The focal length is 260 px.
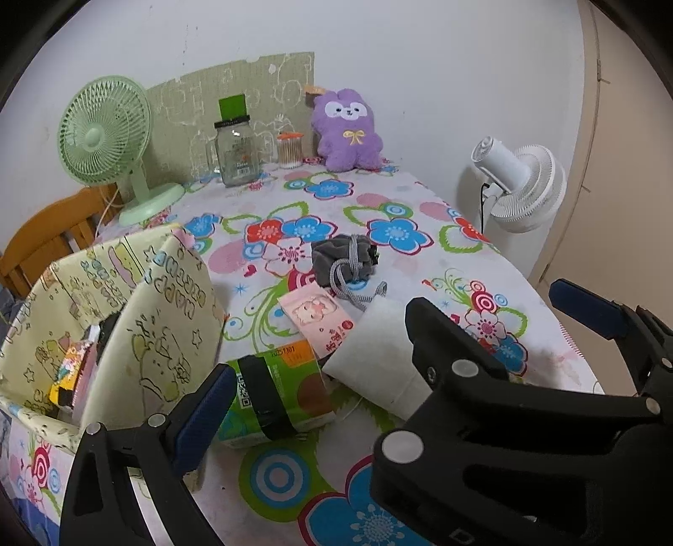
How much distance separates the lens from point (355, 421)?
152 millimetres

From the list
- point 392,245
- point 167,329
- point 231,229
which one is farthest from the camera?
point 231,229

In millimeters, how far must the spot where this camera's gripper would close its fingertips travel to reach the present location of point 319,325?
69

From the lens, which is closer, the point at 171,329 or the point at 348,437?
the point at 171,329

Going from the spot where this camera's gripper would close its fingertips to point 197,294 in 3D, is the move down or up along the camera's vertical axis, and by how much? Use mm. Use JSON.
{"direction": "up", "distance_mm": 34}

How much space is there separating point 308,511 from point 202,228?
0.37 m

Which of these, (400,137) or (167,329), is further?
(400,137)

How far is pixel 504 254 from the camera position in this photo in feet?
3.32

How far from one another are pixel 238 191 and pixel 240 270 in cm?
25.3

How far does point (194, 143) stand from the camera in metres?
0.48

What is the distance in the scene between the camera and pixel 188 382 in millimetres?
130

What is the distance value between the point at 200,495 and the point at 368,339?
158 mm

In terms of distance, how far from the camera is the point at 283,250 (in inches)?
11.13

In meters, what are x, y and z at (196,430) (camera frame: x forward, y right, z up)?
(0.071, -0.050, -0.048)

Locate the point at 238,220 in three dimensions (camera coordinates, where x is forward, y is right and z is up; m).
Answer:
(0.349, -0.147, 0.107)

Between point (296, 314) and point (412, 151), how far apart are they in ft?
2.07

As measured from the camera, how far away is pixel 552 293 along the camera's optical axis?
0.396ft

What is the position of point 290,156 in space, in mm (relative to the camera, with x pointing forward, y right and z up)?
(503, -106, 298)

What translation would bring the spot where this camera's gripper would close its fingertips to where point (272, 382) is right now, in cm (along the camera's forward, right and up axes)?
(1.6, -4.0, -1.9)

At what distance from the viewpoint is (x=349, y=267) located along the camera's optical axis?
22.5 centimetres

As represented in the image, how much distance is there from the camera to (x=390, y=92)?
495 mm

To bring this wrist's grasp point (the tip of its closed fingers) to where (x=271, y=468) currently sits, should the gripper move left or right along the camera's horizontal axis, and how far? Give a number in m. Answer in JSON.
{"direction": "left", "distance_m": 0.041}

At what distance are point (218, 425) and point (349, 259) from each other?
0.17 metres

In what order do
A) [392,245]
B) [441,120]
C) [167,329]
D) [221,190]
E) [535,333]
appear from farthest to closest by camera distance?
[441,120], [221,190], [392,245], [535,333], [167,329]

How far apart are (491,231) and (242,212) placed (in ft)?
3.12

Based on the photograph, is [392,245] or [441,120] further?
[441,120]

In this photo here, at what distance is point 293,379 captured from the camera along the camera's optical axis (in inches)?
5.82
